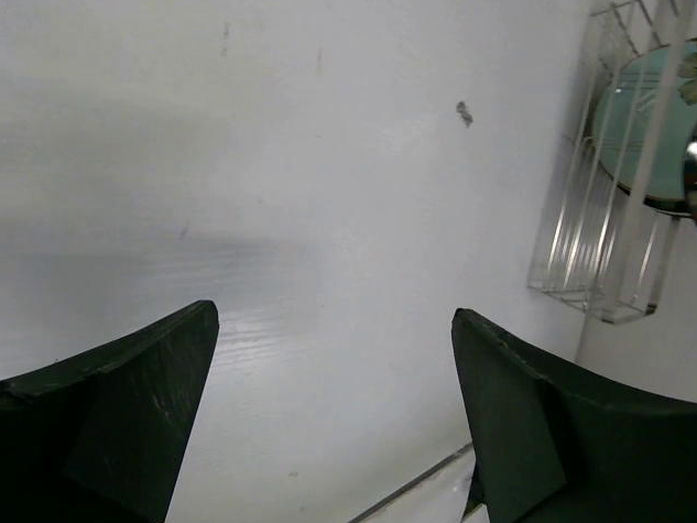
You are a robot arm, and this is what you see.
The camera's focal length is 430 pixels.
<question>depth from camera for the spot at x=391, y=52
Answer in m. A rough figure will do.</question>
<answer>0.31</answer>
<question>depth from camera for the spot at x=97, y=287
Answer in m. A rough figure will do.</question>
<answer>0.20</answer>
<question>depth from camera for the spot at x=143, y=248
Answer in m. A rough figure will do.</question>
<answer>0.22</answer>
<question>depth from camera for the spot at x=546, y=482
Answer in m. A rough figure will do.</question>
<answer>0.08</answer>
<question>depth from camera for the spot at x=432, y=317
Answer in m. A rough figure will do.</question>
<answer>0.43</answer>
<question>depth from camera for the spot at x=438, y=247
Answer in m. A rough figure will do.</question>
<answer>0.41</answer>
